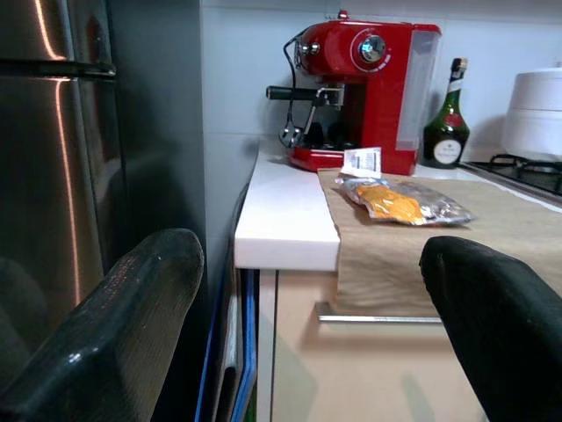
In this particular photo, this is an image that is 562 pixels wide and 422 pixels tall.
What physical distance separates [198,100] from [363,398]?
2.041 feet

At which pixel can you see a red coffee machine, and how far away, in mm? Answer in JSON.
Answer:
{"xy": [364, 98], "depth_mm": 655}

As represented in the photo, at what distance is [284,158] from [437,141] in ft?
1.124

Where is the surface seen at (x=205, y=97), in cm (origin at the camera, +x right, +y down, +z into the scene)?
(-18.2, -26.5, 82.6)

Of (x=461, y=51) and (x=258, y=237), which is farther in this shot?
(x=461, y=51)

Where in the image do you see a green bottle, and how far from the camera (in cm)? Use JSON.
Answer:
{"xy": [441, 115], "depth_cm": 78.7}

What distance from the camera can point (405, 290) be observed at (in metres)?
0.377

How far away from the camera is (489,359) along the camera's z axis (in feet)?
0.235

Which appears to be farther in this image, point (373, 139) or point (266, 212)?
point (373, 139)

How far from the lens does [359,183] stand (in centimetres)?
50.4

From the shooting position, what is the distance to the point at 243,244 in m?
0.365

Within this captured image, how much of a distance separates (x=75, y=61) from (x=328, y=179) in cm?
41.3

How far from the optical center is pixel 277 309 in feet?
1.320

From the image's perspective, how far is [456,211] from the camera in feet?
1.379

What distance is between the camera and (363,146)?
0.677 metres

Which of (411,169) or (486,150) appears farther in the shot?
(486,150)

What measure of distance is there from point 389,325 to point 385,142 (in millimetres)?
375

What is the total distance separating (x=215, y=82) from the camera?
81.9cm

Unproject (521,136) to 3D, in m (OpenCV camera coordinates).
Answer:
(0.480, -0.150, 0.712)
